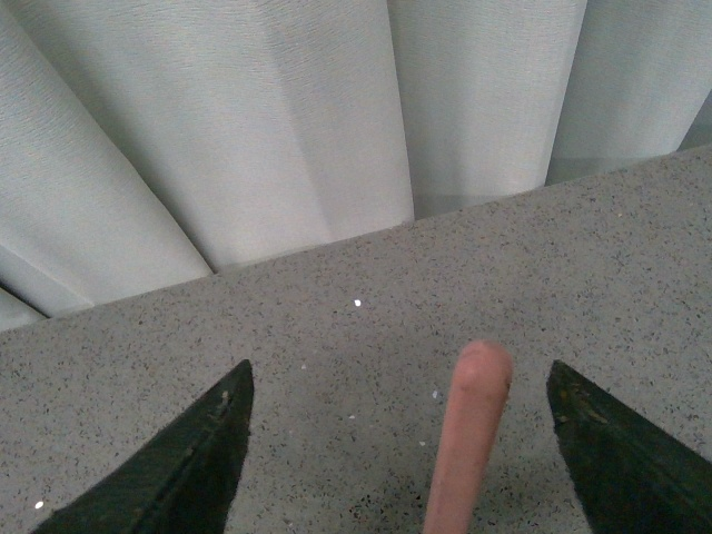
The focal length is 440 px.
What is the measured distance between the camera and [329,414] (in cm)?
26.9

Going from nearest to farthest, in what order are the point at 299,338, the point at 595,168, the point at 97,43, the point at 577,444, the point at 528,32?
the point at 577,444, the point at 97,43, the point at 528,32, the point at 299,338, the point at 595,168

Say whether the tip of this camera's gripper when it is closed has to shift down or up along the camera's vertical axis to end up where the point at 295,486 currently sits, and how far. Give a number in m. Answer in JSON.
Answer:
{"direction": "down", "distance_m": 0.099}

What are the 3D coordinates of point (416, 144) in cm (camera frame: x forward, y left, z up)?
(32.2, -4.4, 9.3)

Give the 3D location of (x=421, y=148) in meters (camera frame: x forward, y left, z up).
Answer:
(0.326, -0.047, 0.091)

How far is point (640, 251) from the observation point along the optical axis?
0.30m

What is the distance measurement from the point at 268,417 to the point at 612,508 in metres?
0.23

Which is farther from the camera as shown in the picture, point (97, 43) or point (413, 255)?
point (413, 255)

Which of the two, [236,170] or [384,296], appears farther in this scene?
[384,296]

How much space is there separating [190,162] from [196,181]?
16 millimetres

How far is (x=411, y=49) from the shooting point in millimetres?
263

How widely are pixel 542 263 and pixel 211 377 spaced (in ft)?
0.78

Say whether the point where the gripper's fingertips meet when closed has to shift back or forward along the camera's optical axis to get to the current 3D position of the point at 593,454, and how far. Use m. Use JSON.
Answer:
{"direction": "back", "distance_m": 0.019}

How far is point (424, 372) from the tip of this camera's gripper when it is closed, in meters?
0.18

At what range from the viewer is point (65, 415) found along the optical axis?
298 mm

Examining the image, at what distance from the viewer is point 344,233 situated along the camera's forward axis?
336 millimetres

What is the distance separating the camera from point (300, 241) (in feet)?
1.12

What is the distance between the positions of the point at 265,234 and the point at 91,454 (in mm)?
185

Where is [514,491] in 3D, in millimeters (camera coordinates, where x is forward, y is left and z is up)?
(231, -83, -115)

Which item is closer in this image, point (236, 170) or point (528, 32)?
point (528, 32)

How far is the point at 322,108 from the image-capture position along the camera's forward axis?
0.801 feet

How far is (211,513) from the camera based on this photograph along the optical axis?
0.08 meters

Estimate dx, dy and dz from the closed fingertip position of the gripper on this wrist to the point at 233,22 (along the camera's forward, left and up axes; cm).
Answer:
(10.2, 6.5, 13.7)

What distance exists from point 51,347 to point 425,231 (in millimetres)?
294

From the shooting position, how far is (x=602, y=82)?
324mm

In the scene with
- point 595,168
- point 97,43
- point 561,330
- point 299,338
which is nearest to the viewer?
point 97,43

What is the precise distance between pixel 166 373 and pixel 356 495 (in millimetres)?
153
